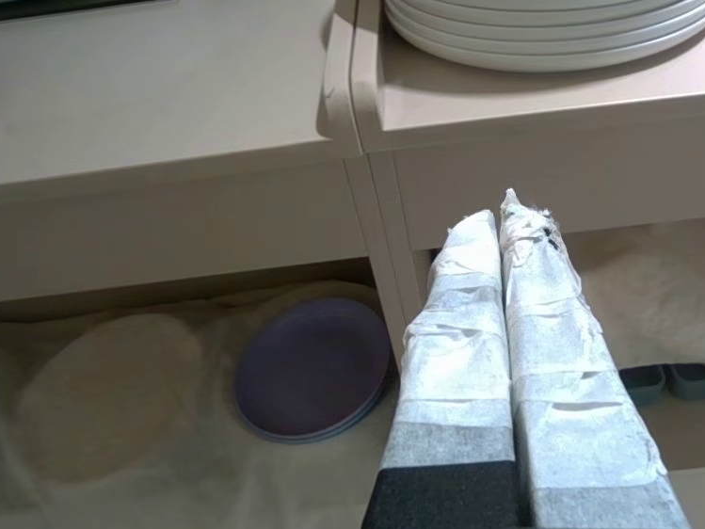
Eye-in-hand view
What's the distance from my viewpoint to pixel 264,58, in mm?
439 millimeters
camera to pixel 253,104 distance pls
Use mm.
391 millimeters
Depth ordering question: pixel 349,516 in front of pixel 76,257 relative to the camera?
no
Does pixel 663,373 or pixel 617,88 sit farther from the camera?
pixel 663,373
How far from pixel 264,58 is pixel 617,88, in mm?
243 millimeters
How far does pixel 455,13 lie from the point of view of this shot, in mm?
346 millimeters
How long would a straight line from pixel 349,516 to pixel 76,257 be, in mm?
432 millimeters
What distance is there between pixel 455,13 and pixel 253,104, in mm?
136 millimeters
